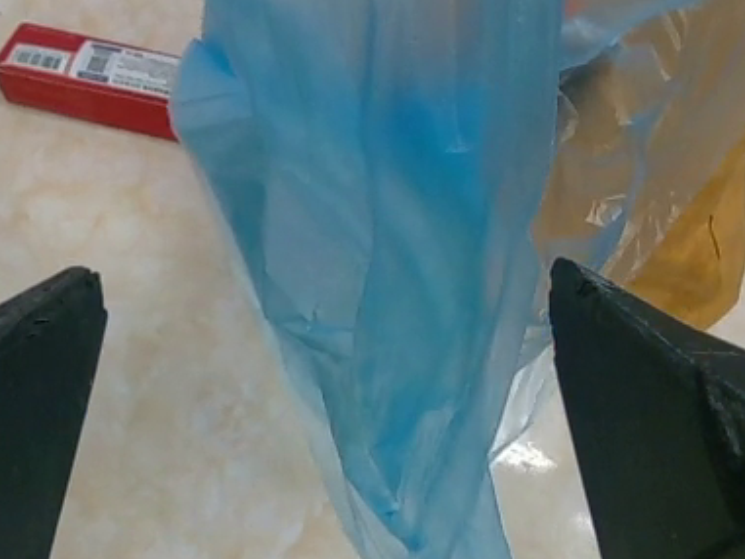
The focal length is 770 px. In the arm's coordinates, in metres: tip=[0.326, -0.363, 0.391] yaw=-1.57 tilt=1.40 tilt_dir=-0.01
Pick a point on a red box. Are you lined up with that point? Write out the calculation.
Red box: at (114, 85)
Spot straight below the gripper: (295, 517)
Offset right in the image ≈ -0.136 m
Offset up in the image ≈ 0.276 m
Image right, in the arm's axes = (cos(yaw), sin(yaw)) = (cos(-1.57), sin(-1.57)) = (0.001, -1.000)
Image up, in the arm's axes = (-sin(yaw), cos(yaw)) = (1.000, 0.001)
Move = offset right × image right + offset up × image up = -0.136 × (0.001, -1.000) + 0.276 × (1.000, 0.001) = (0.276, 0.136) m
Goal = tip + move = (0.326, -0.363) + (0.276, 0.136) = (0.602, -0.227) m
Length of the move = √(0.276² + 0.136²) = 0.308 m
Lined up (within 0.02 m)? 0.308 ≥ 0.02, so no
